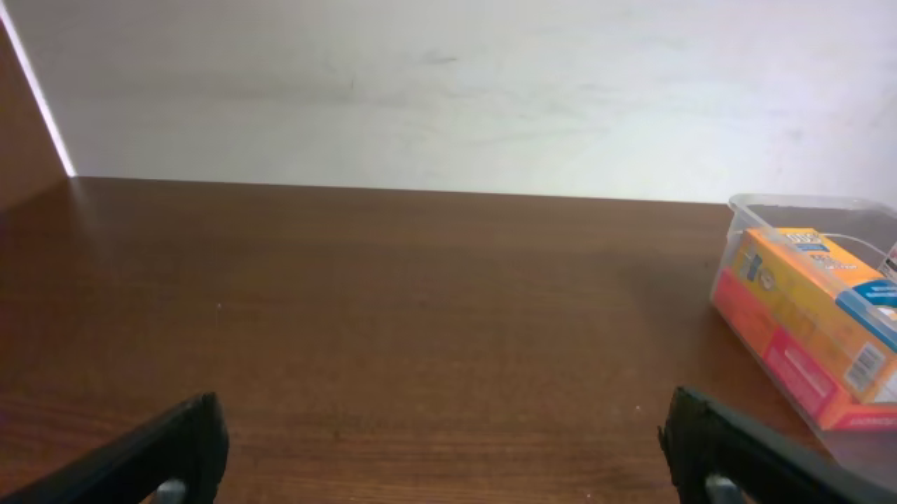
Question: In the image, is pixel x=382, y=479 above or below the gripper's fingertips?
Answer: Below

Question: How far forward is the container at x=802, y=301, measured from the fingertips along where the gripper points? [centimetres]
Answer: 19.3

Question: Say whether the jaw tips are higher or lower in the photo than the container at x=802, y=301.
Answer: Lower

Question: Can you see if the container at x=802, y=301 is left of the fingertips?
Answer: Nope

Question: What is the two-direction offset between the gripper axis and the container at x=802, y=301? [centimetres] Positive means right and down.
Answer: [24.4, 9.4]

